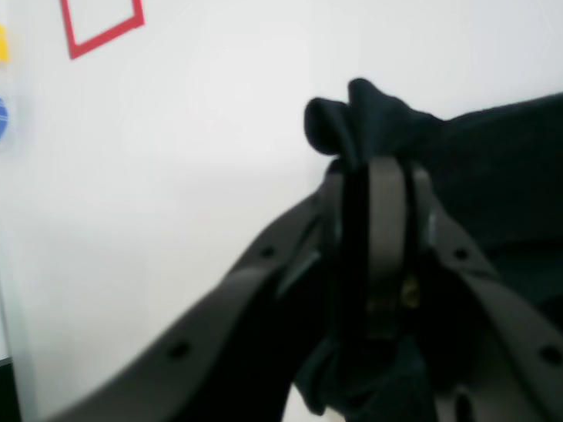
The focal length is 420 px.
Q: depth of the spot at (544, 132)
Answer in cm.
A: 15.8 cm
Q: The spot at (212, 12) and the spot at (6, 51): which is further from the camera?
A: the spot at (6, 51)
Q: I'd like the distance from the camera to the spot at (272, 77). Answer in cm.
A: 27.3 cm
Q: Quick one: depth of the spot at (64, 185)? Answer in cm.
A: 42.8 cm
